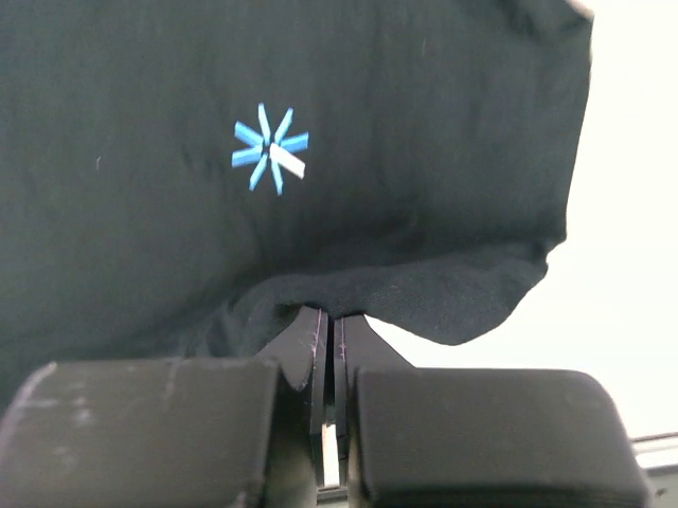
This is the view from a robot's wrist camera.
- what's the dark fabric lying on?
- a white surface
- Looking at this photo, what's the depth of the spot at <236, 181> in centimeters?
- 28.4 cm from the camera.
- For this image, determine the depth of the spot at <592, 246>. [centimeters]
- I'd say 29.2 cm.
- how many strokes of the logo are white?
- One of the strokes is white.
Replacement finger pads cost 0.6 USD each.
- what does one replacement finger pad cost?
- 0.6 USD
- Tell me how far into the scene the star at pixel <270, 149> sits, measured from the camera. [centimeters]
- The star at pixel <270, 149> sits about 27.8 cm away.
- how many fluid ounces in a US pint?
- 16 fluid ounces
- Looking at this photo, what's the depth of the spot at <284, 36> in centimeters?
- Its depth is about 26.4 cm.
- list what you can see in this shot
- A dark cloth with a blue and white starburst logo, a white surface, and the gripper's two dark fingers.
